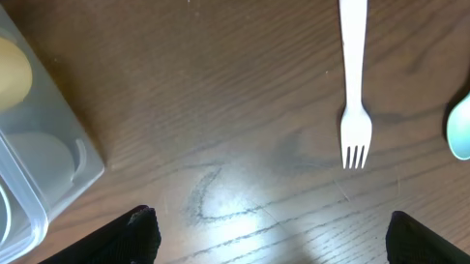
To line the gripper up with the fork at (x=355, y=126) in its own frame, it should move 7.0 cm right and 4.0 cm down.
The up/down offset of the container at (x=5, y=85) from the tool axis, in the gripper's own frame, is 0.5 cm up.
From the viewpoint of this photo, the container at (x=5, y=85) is 21.0 cm away.
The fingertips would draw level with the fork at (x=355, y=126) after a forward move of 16.0 cm.
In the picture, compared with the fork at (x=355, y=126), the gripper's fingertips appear lower.
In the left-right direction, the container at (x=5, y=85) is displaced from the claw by 17.9 cm left.
